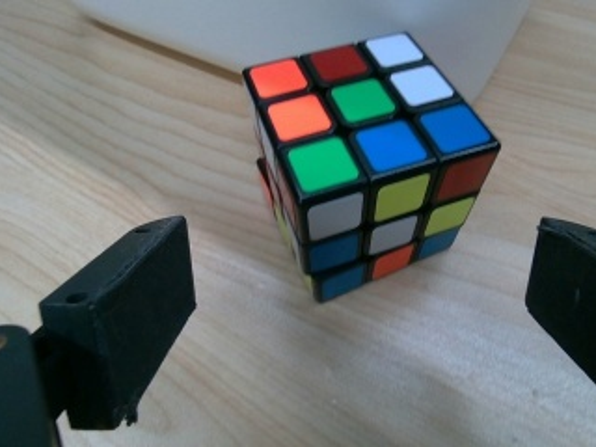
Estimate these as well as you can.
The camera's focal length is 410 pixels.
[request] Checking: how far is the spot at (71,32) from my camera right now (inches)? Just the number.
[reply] 9.7
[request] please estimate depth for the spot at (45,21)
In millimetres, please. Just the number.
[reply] 255
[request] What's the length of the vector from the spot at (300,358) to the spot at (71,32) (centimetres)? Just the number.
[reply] 23.5
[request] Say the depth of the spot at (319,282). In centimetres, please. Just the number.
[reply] 12.7
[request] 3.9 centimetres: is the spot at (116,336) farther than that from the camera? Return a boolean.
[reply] true
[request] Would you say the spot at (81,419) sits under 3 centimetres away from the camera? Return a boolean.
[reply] false
